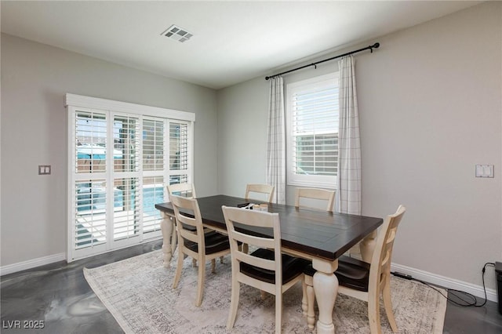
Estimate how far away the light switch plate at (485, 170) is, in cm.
209.3
